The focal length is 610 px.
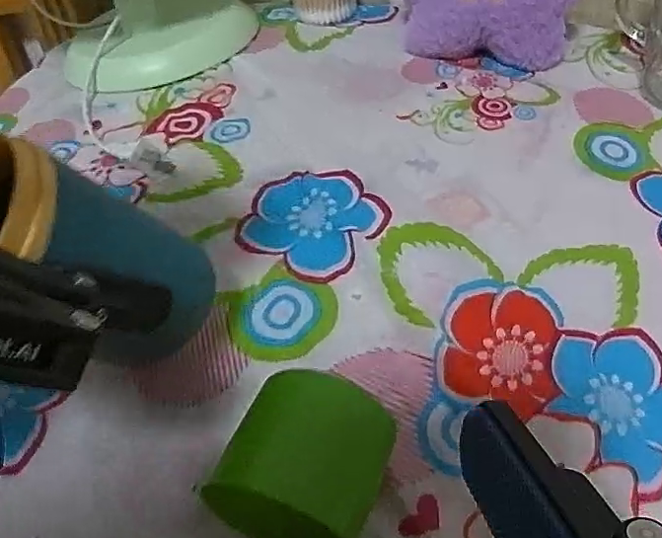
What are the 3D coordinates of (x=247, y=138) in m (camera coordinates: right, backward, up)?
(-0.052, -0.372, 0.081)

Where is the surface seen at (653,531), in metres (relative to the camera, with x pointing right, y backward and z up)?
(0.050, -0.077, -0.039)

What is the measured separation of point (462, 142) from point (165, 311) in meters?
0.221

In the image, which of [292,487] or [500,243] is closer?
[292,487]

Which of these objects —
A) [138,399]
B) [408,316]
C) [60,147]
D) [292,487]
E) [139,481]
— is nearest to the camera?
[292,487]

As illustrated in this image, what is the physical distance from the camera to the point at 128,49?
44.2cm

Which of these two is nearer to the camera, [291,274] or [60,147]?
[291,274]

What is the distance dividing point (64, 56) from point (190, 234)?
1.030ft

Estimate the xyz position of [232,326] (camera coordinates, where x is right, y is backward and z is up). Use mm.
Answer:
(-43, -267, -26)

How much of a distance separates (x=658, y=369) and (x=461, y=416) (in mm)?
90

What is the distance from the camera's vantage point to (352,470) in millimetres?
173

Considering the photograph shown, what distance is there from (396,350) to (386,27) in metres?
0.319

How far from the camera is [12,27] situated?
609 millimetres

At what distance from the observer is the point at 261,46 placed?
18.41 inches

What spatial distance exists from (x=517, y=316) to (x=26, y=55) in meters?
0.661

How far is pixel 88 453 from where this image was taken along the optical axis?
22.5 centimetres

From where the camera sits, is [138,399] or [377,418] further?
[138,399]

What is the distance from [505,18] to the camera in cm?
37.8

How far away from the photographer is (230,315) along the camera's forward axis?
0.894 feet

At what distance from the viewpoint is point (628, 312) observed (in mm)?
252

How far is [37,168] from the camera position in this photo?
154mm

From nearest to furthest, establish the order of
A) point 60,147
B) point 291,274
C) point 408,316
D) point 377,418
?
point 377,418 < point 408,316 < point 291,274 < point 60,147

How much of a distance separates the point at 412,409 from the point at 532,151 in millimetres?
183
